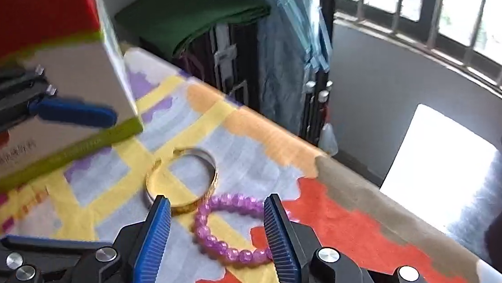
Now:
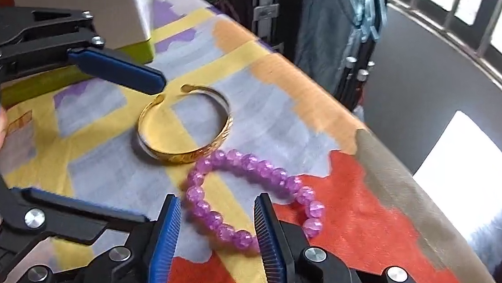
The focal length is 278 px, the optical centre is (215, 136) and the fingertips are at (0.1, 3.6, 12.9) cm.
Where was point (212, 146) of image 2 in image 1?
[207, 194]
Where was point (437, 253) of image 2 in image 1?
[398, 234]
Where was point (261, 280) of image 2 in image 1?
[267, 282]
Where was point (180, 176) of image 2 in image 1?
[188, 221]
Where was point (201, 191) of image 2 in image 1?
[207, 228]
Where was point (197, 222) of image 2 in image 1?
[209, 251]
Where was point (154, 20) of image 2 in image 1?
[134, 92]
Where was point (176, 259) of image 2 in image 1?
[201, 280]
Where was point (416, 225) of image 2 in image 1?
[375, 217]
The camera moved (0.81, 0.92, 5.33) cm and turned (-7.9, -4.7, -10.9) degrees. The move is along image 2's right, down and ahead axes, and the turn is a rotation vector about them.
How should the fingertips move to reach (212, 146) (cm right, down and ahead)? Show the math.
Match in image 1: (207, 194)
Lens distortion: too large to triangulate
Estimated depth ≈ 16.9 cm
Right of the camera = (x − centre x) × depth ÷ focal length = (212 − 215) × 16.9 ÷ 278 = -0.2 cm
Down from the camera = (y − centre y) × depth ÷ focal length = (146 − 136) × 16.9 ÷ 278 = 0.6 cm
From the fingertips = (right, down, depth) − fingertips = (-0.2, 0.6, 16.9) − (0.1, 3.6, 12.9) = (-0.3, -3.0, 4.0) cm
Between the fingers? no
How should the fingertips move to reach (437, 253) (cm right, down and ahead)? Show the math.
Match in image 1: (398, 234)
Lens distortion: too large to triangulate
Estimated depth ≈ 11.1 cm
Right of the camera ≈ 12.8 cm
Down from the camera ≈ 6.8 cm
From the fingertips = (right, down, depth) − fingertips = (12.8, 6.8, 11.1) − (0.1, 3.6, 12.9) = (12.7, 3.2, -1.8) cm
Between the fingers? no
